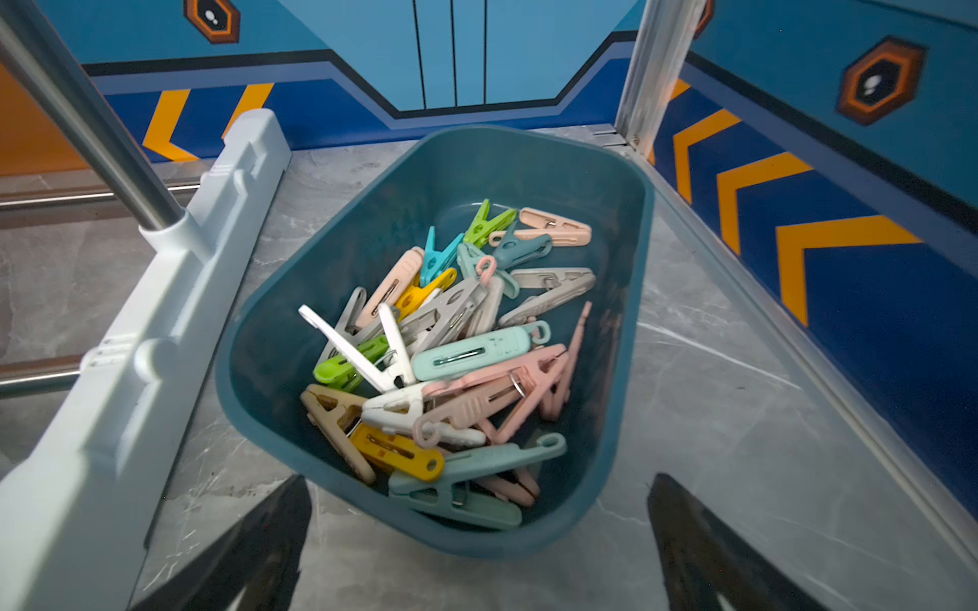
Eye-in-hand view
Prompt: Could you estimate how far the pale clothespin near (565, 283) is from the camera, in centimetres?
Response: 23.3 centimetres

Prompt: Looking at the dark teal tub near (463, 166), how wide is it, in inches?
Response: 6.5 inches

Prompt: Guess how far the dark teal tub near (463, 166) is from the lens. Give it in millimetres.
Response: 287 millimetres

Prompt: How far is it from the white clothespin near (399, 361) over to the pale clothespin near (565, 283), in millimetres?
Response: 120 millimetres

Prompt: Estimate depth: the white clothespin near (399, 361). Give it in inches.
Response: 7.2 inches

